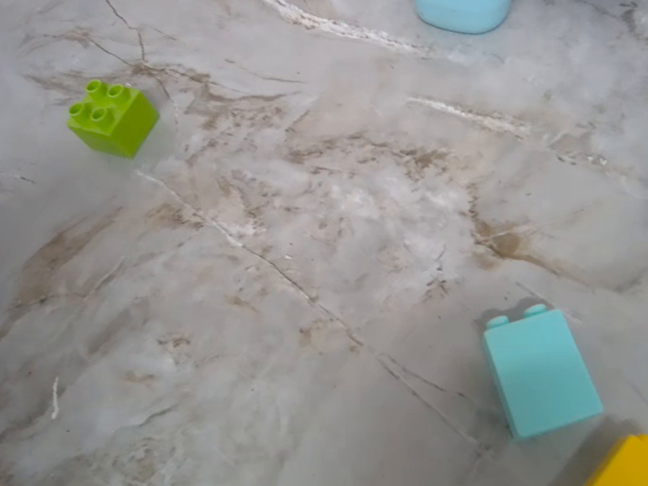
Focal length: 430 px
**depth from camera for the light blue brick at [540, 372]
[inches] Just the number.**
5.8

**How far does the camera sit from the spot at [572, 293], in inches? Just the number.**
6.7

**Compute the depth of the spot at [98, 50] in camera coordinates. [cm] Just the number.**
33.4

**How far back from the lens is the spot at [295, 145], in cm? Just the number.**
24.9

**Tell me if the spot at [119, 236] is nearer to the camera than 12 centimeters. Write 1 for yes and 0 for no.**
0

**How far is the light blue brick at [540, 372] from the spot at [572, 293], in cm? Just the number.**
4.3

